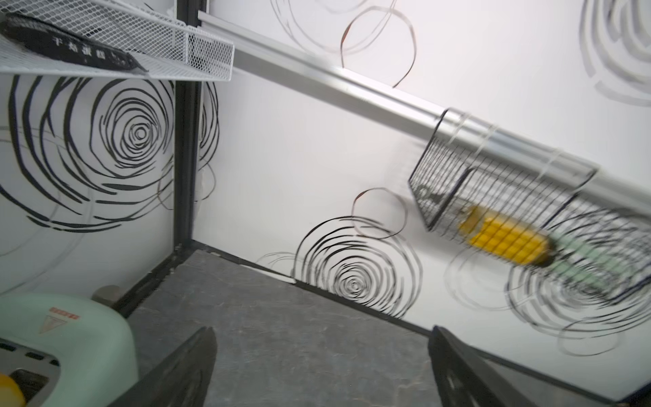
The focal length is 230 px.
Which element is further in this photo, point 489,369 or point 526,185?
point 526,185

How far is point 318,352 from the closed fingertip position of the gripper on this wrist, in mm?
385

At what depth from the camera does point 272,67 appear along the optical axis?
411mm

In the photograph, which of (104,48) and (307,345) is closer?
(104,48)

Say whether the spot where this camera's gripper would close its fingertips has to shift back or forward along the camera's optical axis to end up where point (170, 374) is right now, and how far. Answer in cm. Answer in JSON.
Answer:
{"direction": "back", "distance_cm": 2.8}

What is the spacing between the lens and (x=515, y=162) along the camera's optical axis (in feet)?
1.239

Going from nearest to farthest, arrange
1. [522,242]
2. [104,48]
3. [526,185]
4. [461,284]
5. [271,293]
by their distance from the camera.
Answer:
[104,48]
[522,242]
[526,185]
[271,293]
[461,284]

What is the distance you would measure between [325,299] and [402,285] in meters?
0.192

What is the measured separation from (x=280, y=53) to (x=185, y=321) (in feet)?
1.495

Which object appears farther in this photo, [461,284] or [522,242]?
[461,284]

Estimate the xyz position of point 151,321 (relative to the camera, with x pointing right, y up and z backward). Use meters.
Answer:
(-0.285, -0.180, -0.376)

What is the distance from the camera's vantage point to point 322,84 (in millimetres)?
409

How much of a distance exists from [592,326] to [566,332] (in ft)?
0.178

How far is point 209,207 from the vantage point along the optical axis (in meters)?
0.538

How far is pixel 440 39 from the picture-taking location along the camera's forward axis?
0.356m

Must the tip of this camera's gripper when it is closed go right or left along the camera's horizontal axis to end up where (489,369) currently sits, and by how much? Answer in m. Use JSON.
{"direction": "right", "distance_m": 0.050}

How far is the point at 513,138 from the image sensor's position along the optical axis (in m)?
0.366

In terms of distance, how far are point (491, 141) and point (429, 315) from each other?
1.359ft

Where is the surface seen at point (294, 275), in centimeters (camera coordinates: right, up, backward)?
(-7.3, -16.7, -57.6)

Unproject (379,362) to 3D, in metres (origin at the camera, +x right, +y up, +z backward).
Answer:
(0.109, -0.286, -0.441)

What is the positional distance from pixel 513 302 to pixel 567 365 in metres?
0.238

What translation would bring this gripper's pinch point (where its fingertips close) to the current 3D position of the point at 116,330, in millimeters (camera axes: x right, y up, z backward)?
(-188, -56, -111)

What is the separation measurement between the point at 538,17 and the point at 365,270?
50.7 cm

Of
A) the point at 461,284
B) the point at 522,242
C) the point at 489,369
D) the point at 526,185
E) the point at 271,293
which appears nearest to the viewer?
the point at 489,369

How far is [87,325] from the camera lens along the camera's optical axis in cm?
20.1

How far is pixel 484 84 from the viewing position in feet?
1.212

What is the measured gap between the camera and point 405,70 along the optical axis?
378 millimetres
